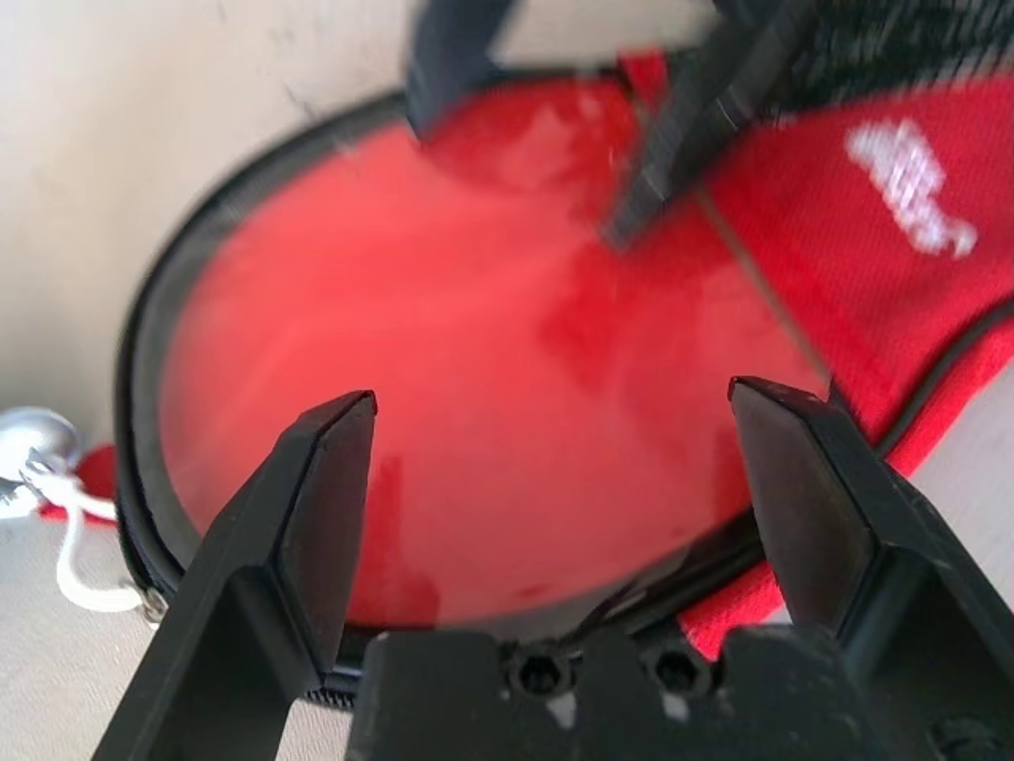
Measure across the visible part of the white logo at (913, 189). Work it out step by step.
Physical size ≈ 1.7 cm
Edges: (889, 207), (942, 169)
Apparent size = √((942 - 889)² + (207 - 169)²) = 65 px
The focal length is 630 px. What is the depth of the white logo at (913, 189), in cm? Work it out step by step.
Distance from the camera = focal length · physical size / apparent size = 630 · 1.7 / 65 = 16.5 cm
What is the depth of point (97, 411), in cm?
18.0
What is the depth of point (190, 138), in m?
0.228
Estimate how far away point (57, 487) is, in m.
0.169
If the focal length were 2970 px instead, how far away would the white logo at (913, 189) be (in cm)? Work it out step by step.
Distance from the camera = focal length · physical size / apparent size = 2970 · 1.7 / 65 = 77.7 cm
